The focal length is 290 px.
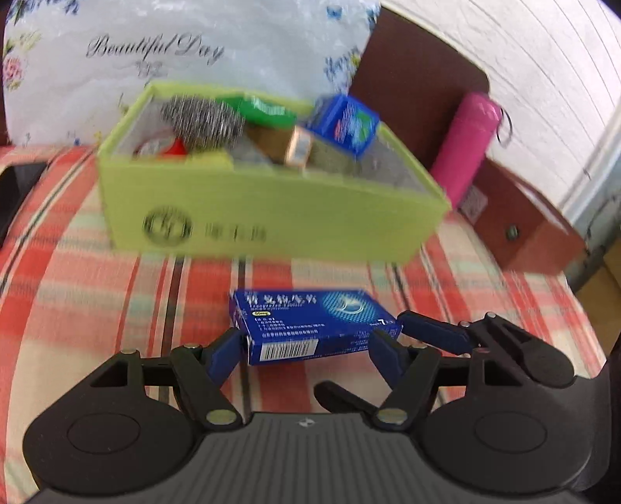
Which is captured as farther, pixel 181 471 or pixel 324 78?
pixel 324 78

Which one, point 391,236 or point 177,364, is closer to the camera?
point 177,364

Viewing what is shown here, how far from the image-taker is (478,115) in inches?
12.18

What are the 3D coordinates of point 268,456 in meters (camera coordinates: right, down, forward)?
(-0.008, 0.040, 0.046)

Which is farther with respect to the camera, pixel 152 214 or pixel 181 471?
pixel 152 214

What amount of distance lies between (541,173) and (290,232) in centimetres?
63.0

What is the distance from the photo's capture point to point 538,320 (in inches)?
13.06

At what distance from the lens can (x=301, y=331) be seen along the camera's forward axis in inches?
5.49

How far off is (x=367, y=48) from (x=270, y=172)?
9.44 inches

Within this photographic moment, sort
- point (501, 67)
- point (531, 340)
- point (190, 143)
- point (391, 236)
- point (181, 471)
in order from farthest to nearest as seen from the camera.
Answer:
point (501, 67)
point (391, 236)
point (190, 143)
point (531, 340)
point (181, 471)

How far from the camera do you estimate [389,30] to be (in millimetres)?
261

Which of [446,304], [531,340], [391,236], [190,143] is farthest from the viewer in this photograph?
[446,304]

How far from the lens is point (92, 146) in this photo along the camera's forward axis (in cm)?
28.1

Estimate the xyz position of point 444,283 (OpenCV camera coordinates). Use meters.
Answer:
(0.152, 0.035, 0.303)

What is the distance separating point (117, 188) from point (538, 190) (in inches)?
30.20

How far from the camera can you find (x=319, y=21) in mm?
247

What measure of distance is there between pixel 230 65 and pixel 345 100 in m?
0.140

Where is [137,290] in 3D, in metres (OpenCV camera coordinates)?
(-0.122, 0.026, 0.178)

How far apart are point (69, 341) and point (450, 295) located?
35.1 centimetres

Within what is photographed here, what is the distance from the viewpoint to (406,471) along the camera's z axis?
41mm

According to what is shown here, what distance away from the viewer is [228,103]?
0.214m

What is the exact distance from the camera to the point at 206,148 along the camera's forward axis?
0.215 m

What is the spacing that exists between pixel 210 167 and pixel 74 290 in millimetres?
134
